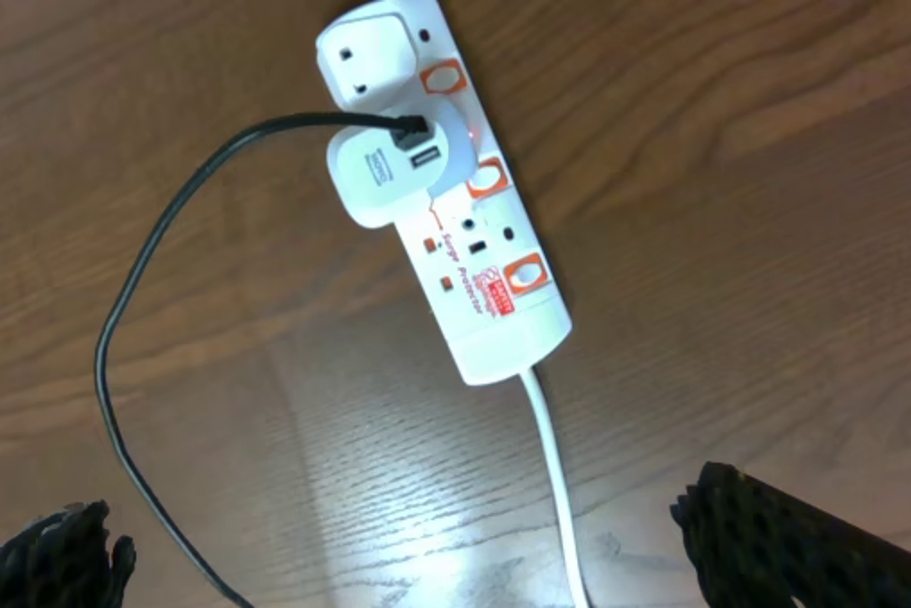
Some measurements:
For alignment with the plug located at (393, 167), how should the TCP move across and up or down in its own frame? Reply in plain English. In the end effector's frame, pointing the fingers straight at the plug located at (393, 167) calls for a shift of 8 mm right and 23 mm up.
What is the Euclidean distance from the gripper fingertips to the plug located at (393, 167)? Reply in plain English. The plug located at (393, 167) sits 209 mm from the gripper's fingertips.
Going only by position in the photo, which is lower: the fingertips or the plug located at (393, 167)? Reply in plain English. In the photo, the fingertips appear lower than the plug located at (393, 167).
